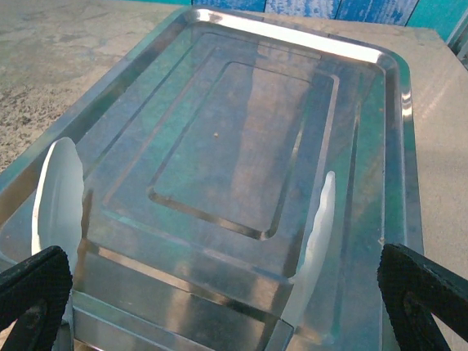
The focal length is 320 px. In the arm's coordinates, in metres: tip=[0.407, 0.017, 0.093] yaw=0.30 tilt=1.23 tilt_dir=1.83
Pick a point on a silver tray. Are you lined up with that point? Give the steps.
Silver tray: at (208, 138)
Spot straight below the gripper: (208, 336)
Gap right in the picture: about -0.004 m
Gap up in the picture: about 0.138 m
Picture right, in the arm's axes = (cos(yaw), sin(yaw)) = (cos(0.30), sin(0.30)) = (0.955, 0.296)
Picture up, in the arm's axes = (-sin(yaw), cos(yaw)) = (-0.296, 0.955)
Move = gap right * picture right + gap up * picture up = -0.004 * (0.955, 0.296) + 0.138 * (-0.296, 0.955) = (-0.045, 0.131) m
Target = tip + move = (0.407, 0.017) + (-0.045, 0.131) = (0.362, 0.148) m
Length of the move = sqrt((-0.045)^2 + 0.131^2) = 0.139 m
Lined up (within 0.02 m)? 0.139 >= 0.02, so no
